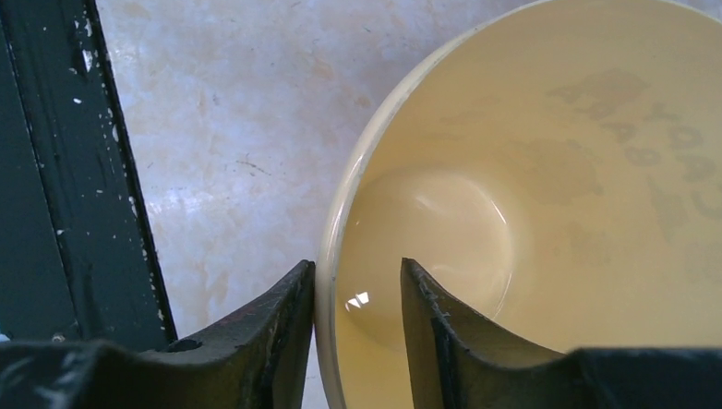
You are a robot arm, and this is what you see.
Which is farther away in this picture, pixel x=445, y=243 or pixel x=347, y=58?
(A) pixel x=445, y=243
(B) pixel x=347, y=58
B
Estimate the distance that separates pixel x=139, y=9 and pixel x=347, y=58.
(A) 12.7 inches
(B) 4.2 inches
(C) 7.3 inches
C
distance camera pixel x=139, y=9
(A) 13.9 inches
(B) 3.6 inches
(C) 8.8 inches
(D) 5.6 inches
A
